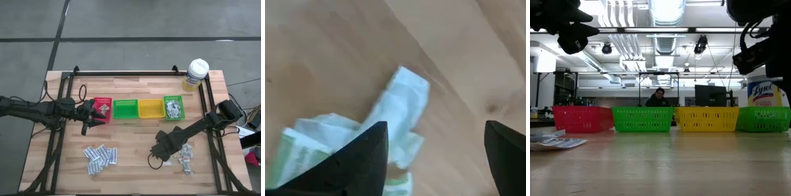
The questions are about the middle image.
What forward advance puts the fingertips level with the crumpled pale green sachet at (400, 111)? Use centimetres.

1.5 centimetres.

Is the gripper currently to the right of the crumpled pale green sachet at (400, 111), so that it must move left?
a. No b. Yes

b

